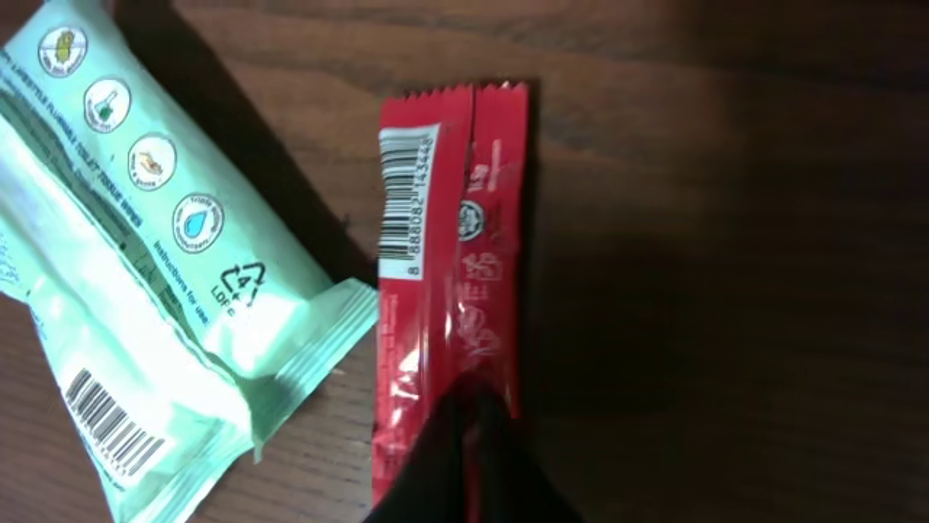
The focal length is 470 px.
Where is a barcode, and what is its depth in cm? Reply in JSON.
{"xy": [408, 144], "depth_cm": 9.9}
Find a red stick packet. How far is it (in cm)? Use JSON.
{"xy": [453, 130], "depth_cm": 9.6}
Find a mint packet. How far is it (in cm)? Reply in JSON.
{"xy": [198, 324], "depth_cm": 9.8}
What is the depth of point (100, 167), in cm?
10.6
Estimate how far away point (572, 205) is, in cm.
9.9
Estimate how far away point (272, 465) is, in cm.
11.7
